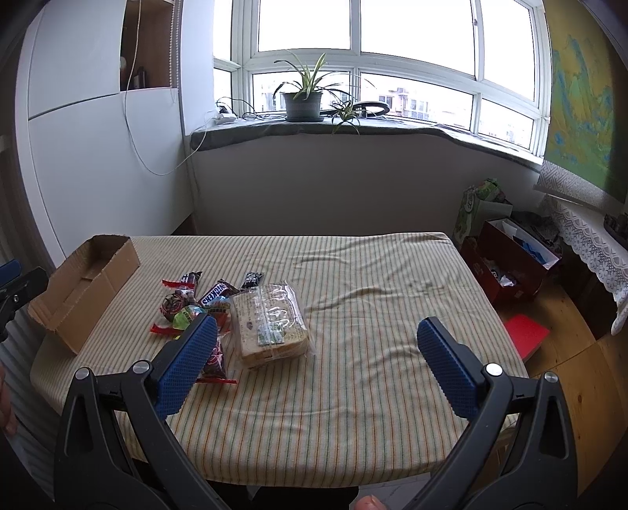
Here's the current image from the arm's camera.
**What's the range from the camera to the striped table at (373, 314), in inches? Format: JSON**
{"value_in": 12.5}

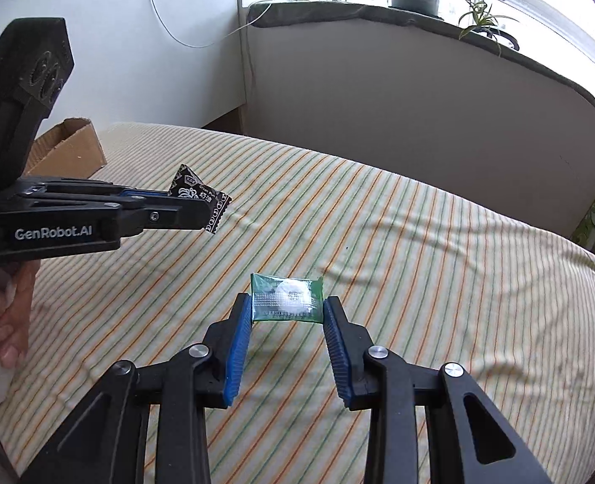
**What's the range from the camera to the green mint packet at (286, 301), in inches? Format: JSON**
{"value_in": 5.0}

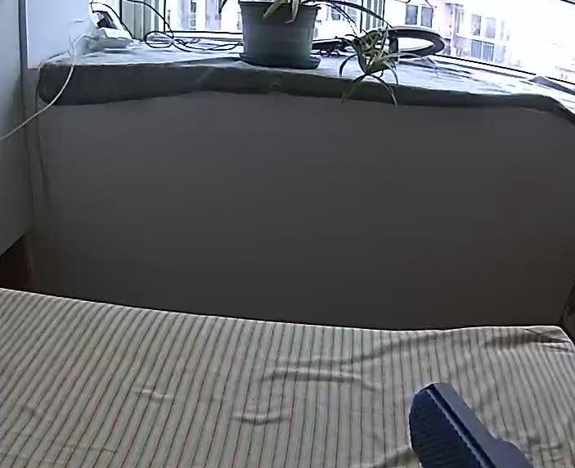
**What's the range from the camera to pixel (132, 376), in inches? Format: JSON**
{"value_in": 15.2}

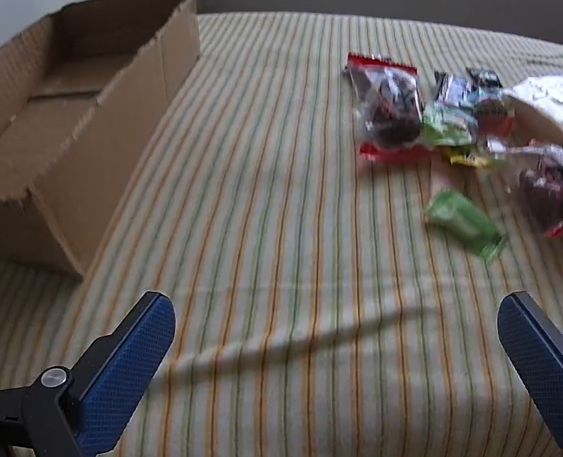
**What's the range from the camera to the cardboard box at (31, 136), in inches? Format: JSON**
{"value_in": 9.9}

